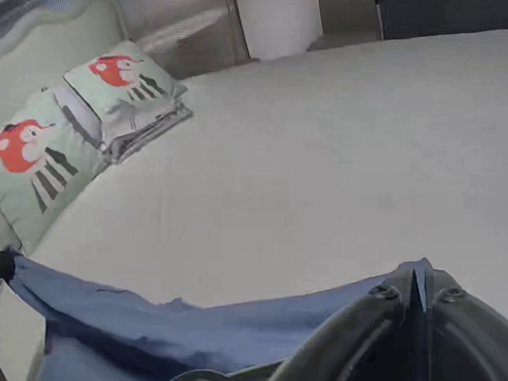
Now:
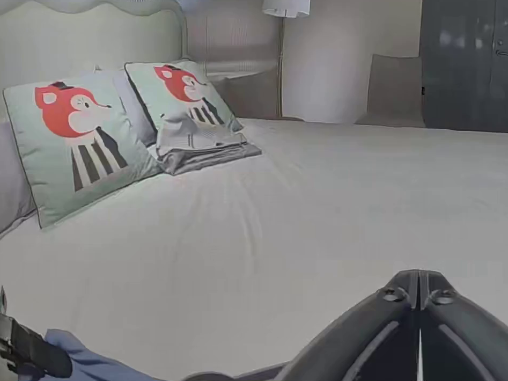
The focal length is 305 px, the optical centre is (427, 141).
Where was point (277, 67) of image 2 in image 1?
[232, 10]
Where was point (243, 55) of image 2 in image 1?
[191, 10]
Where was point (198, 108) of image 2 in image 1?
[136, 87]
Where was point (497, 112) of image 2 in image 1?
[469, 9]
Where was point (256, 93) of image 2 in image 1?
[213, 43]
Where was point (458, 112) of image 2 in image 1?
[428, 15]
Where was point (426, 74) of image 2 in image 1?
out of view
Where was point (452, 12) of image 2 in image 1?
out of view
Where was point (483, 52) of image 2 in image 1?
out of view
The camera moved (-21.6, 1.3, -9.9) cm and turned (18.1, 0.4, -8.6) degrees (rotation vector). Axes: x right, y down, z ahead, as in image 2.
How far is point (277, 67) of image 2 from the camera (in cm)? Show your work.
Same point in image 1: (232, 10)
Lens distortion: too large to triangulate
Depth by eye ≈ 267.1 cm
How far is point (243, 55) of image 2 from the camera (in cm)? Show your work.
Same point in image 1: (191, 10)
Lens distortion: too large to triangulate
Depth by eye ≈ 203.6 cm
